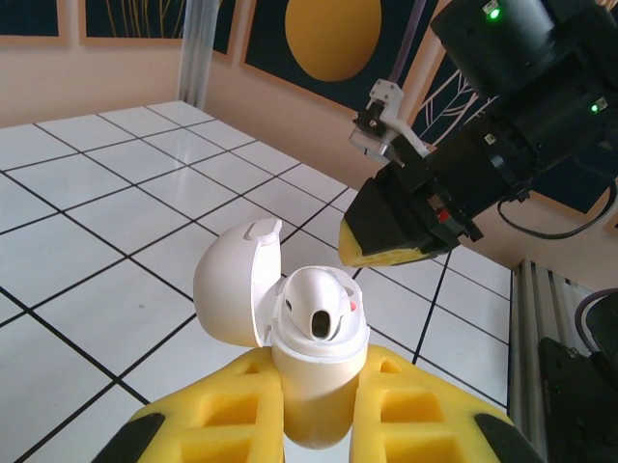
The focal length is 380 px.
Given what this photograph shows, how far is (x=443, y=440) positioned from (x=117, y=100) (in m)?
0.757

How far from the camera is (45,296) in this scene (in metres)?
0.325

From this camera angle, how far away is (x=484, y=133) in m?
0.249

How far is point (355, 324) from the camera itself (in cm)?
7.8

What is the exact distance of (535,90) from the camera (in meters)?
0.237

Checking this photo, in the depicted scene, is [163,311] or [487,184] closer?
[487,184]

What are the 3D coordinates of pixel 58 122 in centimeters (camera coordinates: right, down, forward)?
(-36.9, -16.4, 56.1)

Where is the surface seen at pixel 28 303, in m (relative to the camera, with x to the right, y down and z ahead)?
(-0.232, 0.058, 0.315)

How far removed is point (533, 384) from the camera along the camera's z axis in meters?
0.410

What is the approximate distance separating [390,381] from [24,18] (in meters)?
0.639

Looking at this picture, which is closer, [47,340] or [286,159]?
[47,340]

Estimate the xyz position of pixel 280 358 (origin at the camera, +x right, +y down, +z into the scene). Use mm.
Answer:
(-5, 24, 75)

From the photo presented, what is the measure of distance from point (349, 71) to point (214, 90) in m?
0.297

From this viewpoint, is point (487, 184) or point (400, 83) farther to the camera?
point (400, 83)

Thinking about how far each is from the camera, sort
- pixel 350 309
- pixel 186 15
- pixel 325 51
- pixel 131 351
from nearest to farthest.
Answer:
pixel 350 309 < pixel 131 351 < pixel 325 51 < pixel 186 15

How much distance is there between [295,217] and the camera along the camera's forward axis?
54.8cm

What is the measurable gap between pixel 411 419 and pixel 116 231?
0.416 metres

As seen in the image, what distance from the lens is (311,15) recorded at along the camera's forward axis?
0.659 meters

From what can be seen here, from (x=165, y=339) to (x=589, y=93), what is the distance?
0.352 m

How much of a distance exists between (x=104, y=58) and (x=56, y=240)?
0.378 metres

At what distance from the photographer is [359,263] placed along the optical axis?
0.990 ft

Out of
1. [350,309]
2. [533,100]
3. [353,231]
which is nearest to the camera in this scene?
[350,309]

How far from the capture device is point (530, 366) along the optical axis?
435 millimetres
